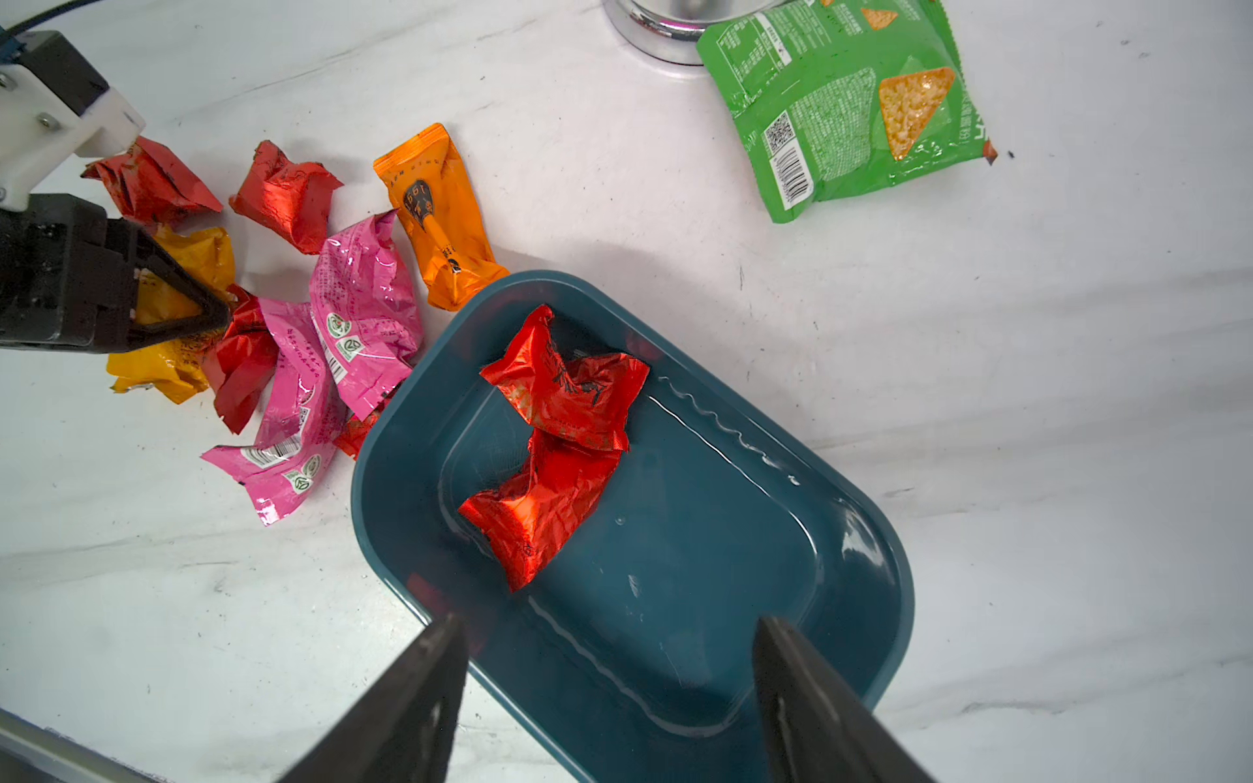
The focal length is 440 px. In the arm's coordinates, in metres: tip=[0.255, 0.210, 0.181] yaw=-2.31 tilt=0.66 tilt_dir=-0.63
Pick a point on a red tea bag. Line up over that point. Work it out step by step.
Red tea bag: at (528, 515)
Going straight down, the gripper lands at: (640, 544)
Offset right in the image ≈ -0.054 m
Offset up in the image ≈ 0.017 m
Image right, in the arm's axes = (cos(yaw), sin(yaw)) = (cos(-2.31), sin(-2.31)) = (-0.674, -0.739)
Image up, in the arm's axes = (-sin(yaw), cos(yaw)) = (0.739, -0.674)
Move = offset right × image right + offset up × image up = -0.054 × (-0.674, -0.739) + 0.017 × (0.739, -0.674) = (0.049, 0.028) m
New position = tip + move = (0.255, 0.210) + (0.049, 0.028) = (0.304, 0.238) m
Distance to move = √(0.049² + 0.028²) = 0.056 m
Lined up before moving (within 0.02 m)? 0.056 ≥ 0.02, so no
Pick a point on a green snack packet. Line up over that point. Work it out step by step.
Green snack packet: at (837, 79)
Going straight down, the gripper lands at: (640, 544)
Offset right in the image ≈ 0.110 m
Offset up in the image ≈ 0.233 m
Image right, in the arm's axes = (cos(yaw), sin(yaw)) = (cos(-2.31), sin(-2.31)) = (-0.674, -0.739)
Image up, in the arm's axes = (-sin(yaw), cos(yaw)) = (0.739, -0.674)
Move = offset right × image right + offset up × image up = 0.110 × (-0.674, -0.739) + 0.233 × (0.739, -0.674) = (0.098, -0.238) m
New position = tip + move = (0.255, 0.210) + (0.098, -0.238) = (0.353, -0.028) m
Distance to move = √(0.098² + (-0.238)²) = 0.257 m
Lined up before moving (within 0.02 m)? 0.257 ≥ 0.02, so no
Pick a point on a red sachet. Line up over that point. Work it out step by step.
Red sachet: at (284, 191)
Going straight down, the gripper lands at: (640, 544)
Offset right in the image ≈ -0.213 m
Offset up in the image ≈ 0.192 m
Image right, in the arm's axes = (cos(yaw), sin(yaw)) = (cos(-2.31), sin(-2.31)) = (-0.674, -0.739)
Image up, in the arm's axes = (-sin(yaw), cos(yaw)) = (0.739, -0.674)
Move = offset right × image right + offset up × image up = -0.213 × (-0.674, -0.739) + 0.192 × (0.739, -0.674) = (0.285, 0.028) m
New position = tip + move = (0.255, 0.210) + (0.285, 0.028) = (0.540, 0.238) m
Distance to move = √(0.285² + 0.028²) = 0.286 m
Lined up before moving (within 0.02 m)? 0.286 ≥ 0.02, so no
